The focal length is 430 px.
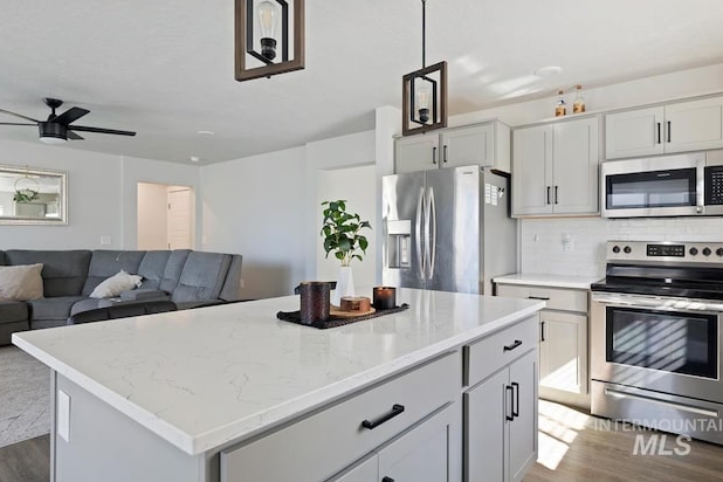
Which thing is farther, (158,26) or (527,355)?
(158,26)

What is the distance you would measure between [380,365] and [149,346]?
0.65 m

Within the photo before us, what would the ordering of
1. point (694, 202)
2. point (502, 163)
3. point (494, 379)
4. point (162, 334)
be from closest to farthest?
point (162, 334)
point (494, 379)
point (694, 202)
point (502, 163)

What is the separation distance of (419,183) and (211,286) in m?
2.51

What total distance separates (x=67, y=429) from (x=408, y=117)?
1758 mm

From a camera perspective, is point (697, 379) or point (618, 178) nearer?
point (697, 379)

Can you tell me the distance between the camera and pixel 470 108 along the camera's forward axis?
158 inches

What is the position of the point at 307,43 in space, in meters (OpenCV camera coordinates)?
(-0.34, -1.24, 2.71)

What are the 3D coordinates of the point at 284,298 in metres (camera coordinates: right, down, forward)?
(-0.37, 0.28, 2.09)

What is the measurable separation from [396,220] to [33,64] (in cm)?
294

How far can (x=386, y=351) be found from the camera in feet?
3.75

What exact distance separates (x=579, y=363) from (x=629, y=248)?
37.3 inches

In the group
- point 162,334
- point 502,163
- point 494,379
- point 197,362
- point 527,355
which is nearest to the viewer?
point 197,362

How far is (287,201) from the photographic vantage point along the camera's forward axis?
6142 mm

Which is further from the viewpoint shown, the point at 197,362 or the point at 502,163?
the point at 502,163

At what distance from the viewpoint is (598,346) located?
2.89 meters

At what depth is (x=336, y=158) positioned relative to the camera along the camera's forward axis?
528 cm

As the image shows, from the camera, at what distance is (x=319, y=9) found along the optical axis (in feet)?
7.59

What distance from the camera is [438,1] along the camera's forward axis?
7.29 feet

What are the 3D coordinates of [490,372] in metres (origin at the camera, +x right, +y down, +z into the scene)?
(0.49, 0.49, 1.61)

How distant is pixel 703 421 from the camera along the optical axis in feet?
8.35

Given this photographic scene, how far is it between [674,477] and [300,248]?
4.69 meters

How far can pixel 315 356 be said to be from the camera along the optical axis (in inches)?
43.4
